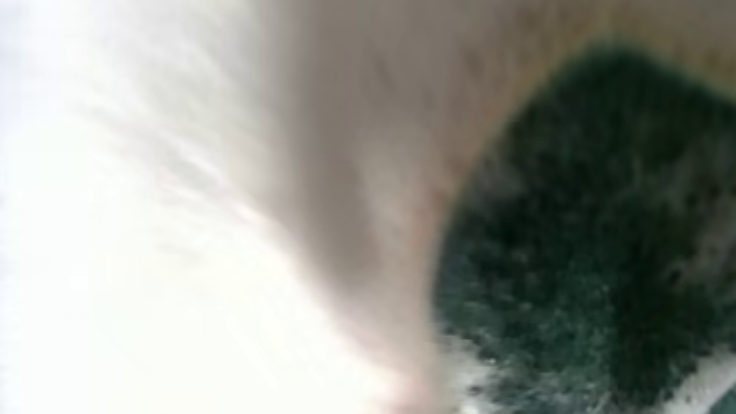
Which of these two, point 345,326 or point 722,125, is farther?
point 345,326

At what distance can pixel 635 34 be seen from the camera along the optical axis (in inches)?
3.13

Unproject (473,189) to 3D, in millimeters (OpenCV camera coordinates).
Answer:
(15, -2, 91)

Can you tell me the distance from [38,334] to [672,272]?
10.0cm

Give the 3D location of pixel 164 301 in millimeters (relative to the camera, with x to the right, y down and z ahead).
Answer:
(-31, 15, 112)

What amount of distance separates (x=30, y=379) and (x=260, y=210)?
5.3cm

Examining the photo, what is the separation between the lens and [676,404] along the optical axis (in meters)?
0.094

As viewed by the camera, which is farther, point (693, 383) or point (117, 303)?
point (117, 303)

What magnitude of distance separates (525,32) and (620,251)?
32 mm

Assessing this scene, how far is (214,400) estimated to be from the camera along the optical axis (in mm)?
117

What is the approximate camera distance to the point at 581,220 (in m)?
0.088

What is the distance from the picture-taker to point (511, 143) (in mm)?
87

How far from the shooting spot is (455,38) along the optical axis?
3.36 inches

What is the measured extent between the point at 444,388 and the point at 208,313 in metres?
0.039

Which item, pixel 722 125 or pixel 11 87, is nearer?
pixel 722 125

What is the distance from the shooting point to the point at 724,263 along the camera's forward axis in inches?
3.37

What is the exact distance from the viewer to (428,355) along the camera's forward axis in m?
0.100

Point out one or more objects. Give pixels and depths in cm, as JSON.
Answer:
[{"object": "foamy green sponge", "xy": [629, 272], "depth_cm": 8.8}]
